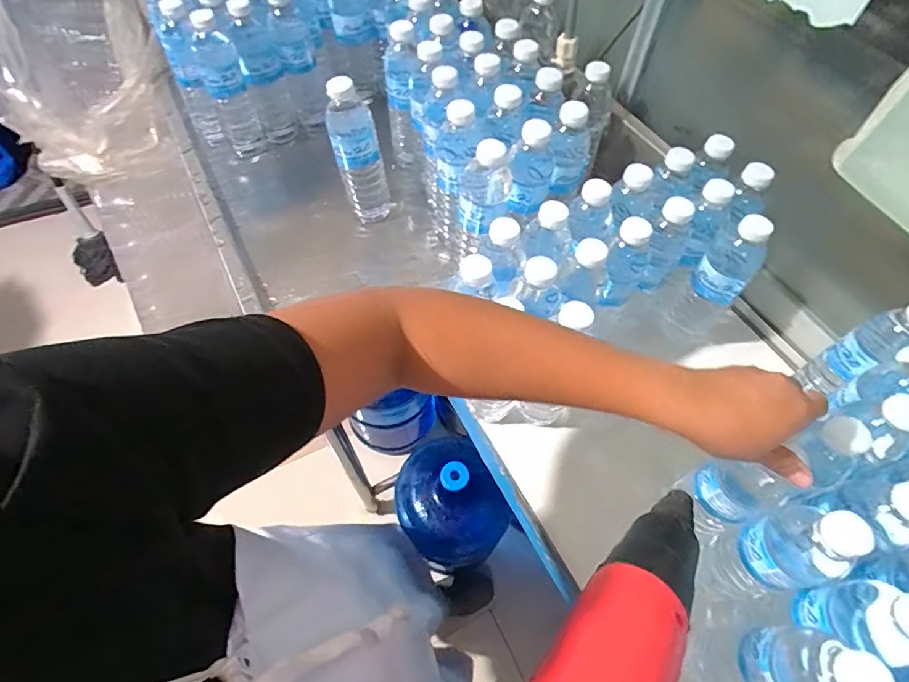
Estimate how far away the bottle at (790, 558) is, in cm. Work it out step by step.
Opposite edges: (705, 577), (876, 536)
True size: about 15.7 cm
Size in the image = sqrt((876 - 705)^2 + (577 - 536)^2) = 176 px
Focal length: about 480 px
Distance from the camera = focal length * true size / size in the image = 480 * 15.7 / 176 = 42.8 cm
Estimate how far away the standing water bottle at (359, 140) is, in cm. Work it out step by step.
Opposite edges: (335, 76), (375, 222)
True size: about 21.0 cm
Size in the image = sqrt((375 - 335)^2 + (222 - 76)^2) = 151 px
Distance from the camera = focal length * true size / size in the image = 480 * 21.0 / 151 = 66.8 cm
